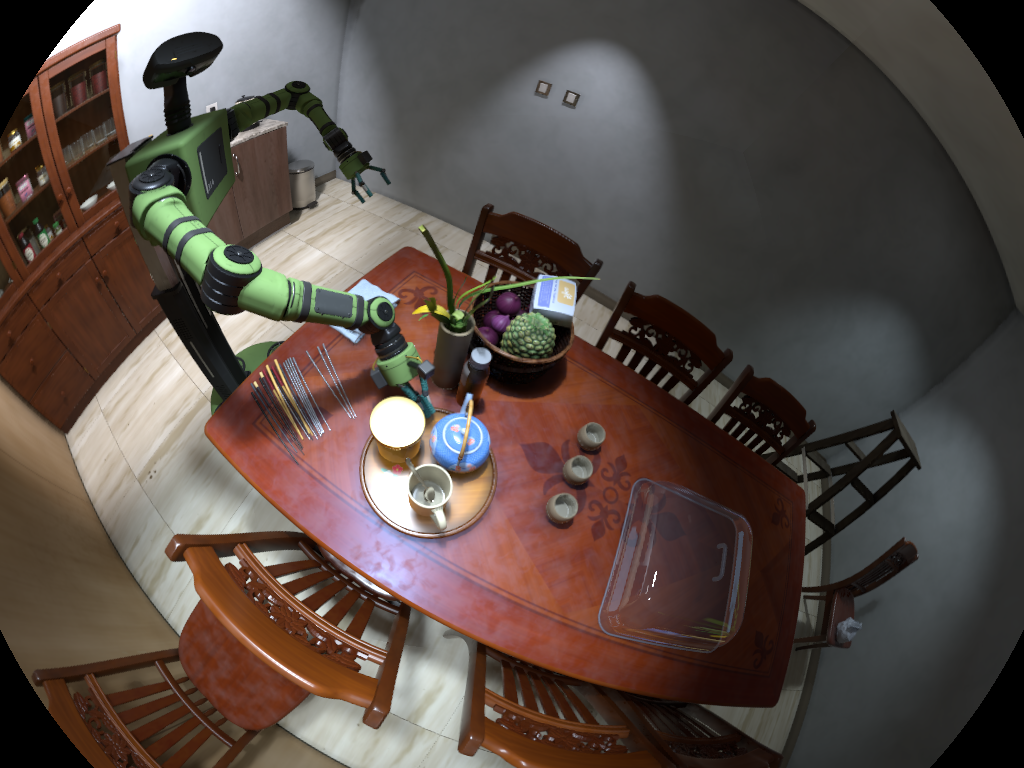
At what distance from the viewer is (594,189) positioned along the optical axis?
183.6cm

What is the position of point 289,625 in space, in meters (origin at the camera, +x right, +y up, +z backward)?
(-0.358, -0.389, -0.371)

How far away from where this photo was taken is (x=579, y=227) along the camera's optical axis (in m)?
2.071

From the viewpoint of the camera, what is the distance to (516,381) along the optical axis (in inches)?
33.07

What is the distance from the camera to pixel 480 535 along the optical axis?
2.098 ft

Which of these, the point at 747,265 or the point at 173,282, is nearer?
the point at 173,282

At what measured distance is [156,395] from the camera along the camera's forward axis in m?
1.124

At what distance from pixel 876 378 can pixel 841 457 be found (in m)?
0.918

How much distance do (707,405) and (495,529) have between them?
2098mm

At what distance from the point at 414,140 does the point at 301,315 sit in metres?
2.355

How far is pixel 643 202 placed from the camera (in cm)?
175.5

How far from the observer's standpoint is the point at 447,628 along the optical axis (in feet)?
3.570

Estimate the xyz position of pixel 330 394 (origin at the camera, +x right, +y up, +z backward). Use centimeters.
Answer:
(-41.4, -2.4, -70.7)

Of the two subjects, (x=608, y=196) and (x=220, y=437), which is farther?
(x=608, y=196)

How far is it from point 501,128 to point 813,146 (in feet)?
6.152

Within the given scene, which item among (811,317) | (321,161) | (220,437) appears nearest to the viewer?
(220,437)

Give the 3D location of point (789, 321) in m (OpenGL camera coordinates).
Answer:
(1.867, 0.421, -1.747)

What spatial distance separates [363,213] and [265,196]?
0.835 metres

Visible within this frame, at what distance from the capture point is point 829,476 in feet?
4.571

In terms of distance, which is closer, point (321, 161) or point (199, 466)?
point (199, 466)

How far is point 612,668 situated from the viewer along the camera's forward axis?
0.532 meters

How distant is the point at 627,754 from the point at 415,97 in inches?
125.29

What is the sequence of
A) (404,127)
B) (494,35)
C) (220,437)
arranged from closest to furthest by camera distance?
(220,437) < (494,35) < (404,127)
